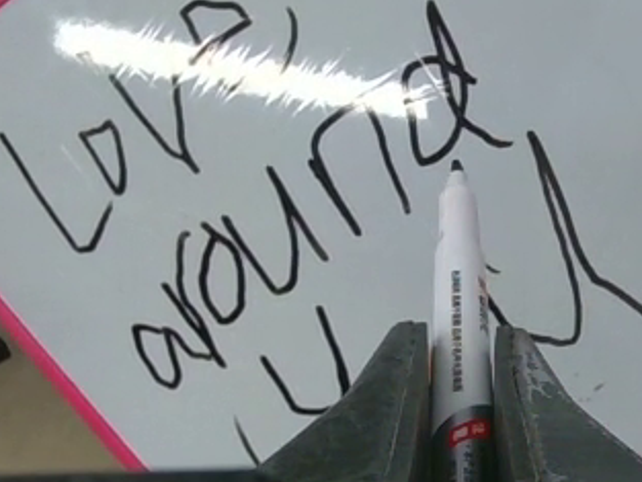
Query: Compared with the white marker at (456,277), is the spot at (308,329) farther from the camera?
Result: Yes.
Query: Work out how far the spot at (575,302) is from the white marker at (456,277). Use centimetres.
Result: Roughly 15.9 centimetres.
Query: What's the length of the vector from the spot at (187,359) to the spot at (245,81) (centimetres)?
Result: 9.9 centimetres
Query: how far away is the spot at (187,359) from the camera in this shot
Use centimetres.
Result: Maybe 32.6 centimetres.
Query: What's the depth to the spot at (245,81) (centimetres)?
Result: Approximately 30.5 centimetres.
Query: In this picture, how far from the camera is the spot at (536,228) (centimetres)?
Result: The spot at (536,228) sits about 29.6 centimetres away.
